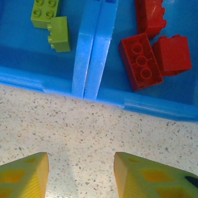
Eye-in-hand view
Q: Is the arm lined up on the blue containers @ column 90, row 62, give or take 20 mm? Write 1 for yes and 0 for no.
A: 0
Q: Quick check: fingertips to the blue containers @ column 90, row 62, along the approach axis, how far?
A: 0.055 m
